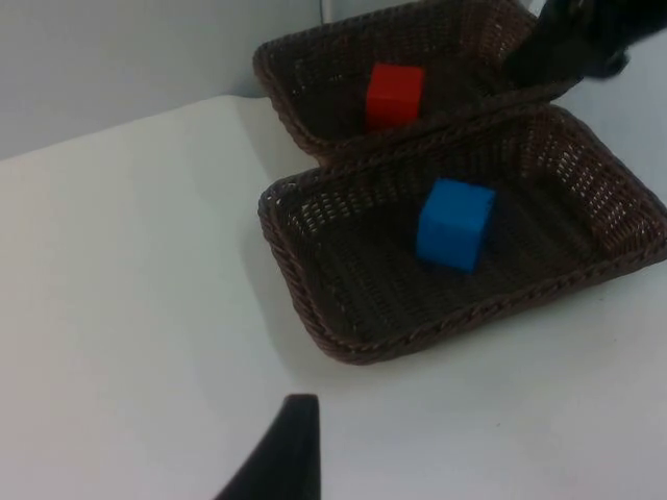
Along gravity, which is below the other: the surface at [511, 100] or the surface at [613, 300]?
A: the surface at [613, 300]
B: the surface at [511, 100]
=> A
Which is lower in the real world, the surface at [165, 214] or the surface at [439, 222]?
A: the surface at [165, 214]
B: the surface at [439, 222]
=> A
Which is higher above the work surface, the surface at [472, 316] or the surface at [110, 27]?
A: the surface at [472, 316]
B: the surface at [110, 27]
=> B
